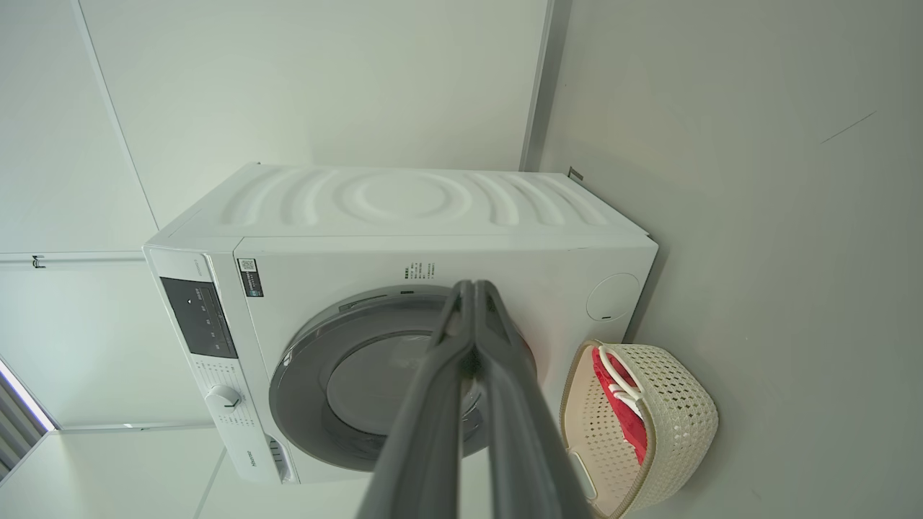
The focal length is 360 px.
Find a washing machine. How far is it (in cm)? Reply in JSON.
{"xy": [308, 264], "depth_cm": 48.5}
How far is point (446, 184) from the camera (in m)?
0.683
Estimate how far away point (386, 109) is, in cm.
91.5
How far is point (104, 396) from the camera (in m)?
1.148
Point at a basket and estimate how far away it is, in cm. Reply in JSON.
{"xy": [636, 484], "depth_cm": 46.9}
